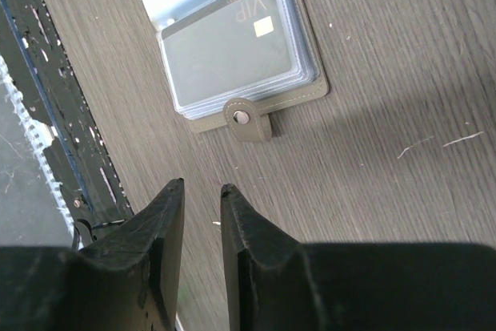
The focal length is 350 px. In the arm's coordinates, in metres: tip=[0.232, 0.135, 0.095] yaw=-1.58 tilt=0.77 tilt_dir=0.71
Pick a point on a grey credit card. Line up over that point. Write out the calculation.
Grey credit card: pixel (225, 44)
Where the gripper would land: (278, 139)
Offset right in the picture ~ -0.032 m
Offset up in the picture ~ 0.058 m
Picture right, in the arm's axes = (cos(yaw), sin(yaw)) = (cos(-1.58), sin(-1.58)) = (-0.009, -1.000)
Picture up, in the arm's axes = (-sin(yaw), cos(yaw)) = (1.000, -0.009)
Move = offset right * picture right + offset up * picture up = -0.032 * (-0.009, -1.000) + 0.058 * (1.000, -0.009) = (0.058, 0.031) m
Target = tip + move = (0.232, 0.135) + (0.058, 0.031) = (0.290, 0.166) m
Distance to move = sqrt(0.058**2 + 0.031**2) = 0.066 m
Lined up to begin with (within 0.02 m)? 0.066 >= 0.02, so no
